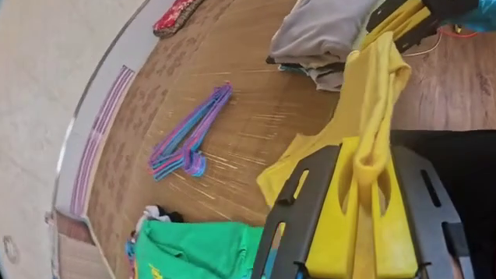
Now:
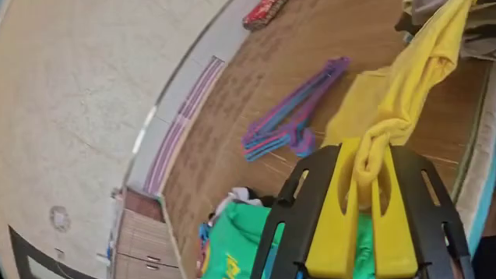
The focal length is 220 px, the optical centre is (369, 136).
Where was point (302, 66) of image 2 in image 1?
[199, 87]
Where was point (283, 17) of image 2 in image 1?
[189, 27]
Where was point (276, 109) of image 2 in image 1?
[175, 132]
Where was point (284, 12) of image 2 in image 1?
[191, 21]
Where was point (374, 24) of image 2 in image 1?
[260, 49]
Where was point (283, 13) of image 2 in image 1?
[190, 23]
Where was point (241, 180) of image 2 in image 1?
[152, 198]
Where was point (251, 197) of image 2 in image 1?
[161, 214]
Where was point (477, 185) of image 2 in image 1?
hidden
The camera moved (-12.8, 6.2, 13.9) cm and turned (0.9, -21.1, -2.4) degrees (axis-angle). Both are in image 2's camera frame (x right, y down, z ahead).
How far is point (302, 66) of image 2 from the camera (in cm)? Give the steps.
Match in image 1: (199, 87)
Lens distortion: too large to triangulate
Depth by eye ≈ 84.0 cm
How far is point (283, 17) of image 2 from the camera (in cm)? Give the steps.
Match in image 1: (189, 27)
Lens distortion: too large to triangulate
Depth by eye ≈ 138.0 cm
